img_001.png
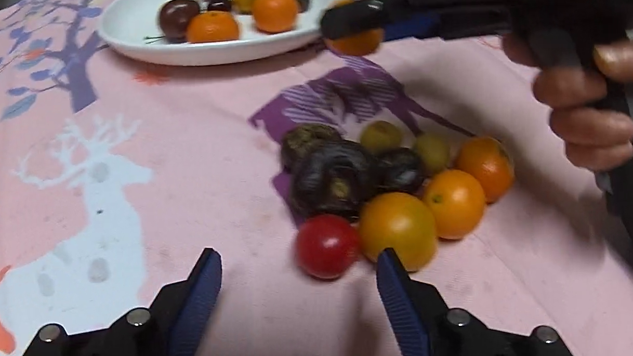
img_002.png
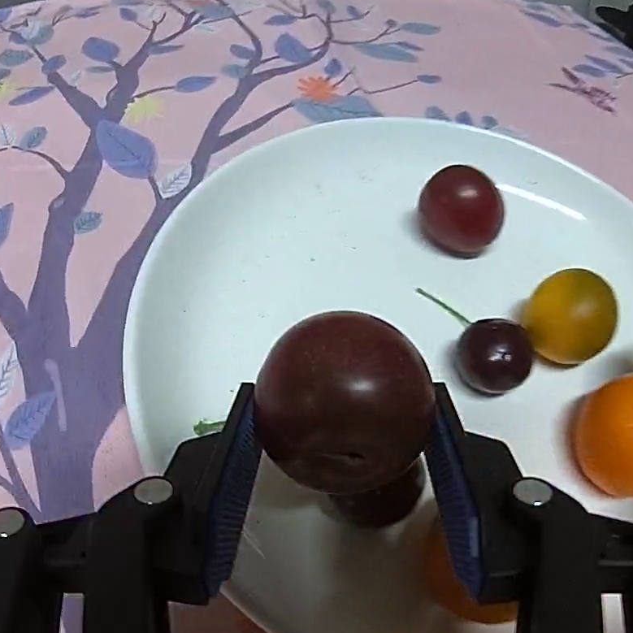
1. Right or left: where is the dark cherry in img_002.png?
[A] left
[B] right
B
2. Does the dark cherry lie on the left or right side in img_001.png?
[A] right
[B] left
B
